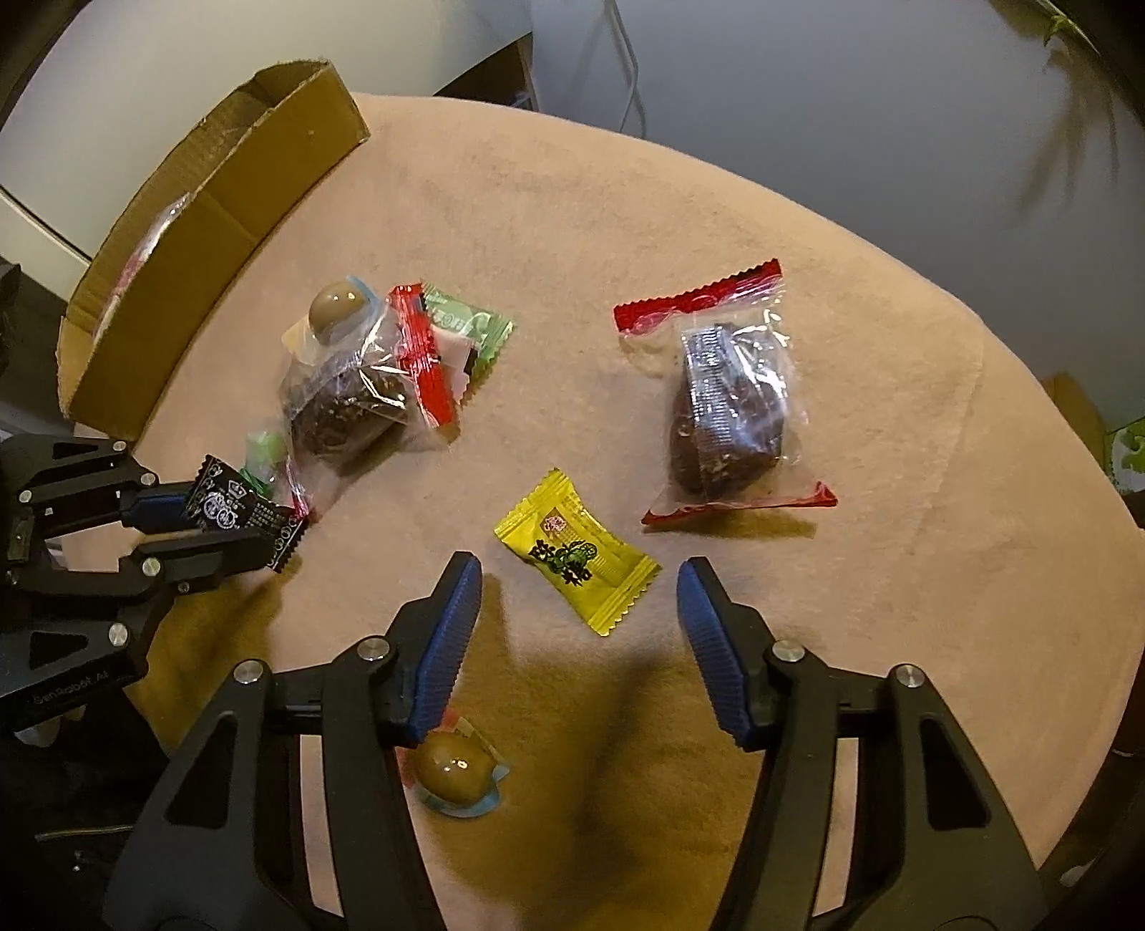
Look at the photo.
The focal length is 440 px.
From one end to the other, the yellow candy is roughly 4.4 cm.
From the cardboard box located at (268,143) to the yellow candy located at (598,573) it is 26.2 cm.
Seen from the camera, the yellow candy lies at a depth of 12.2 cm.
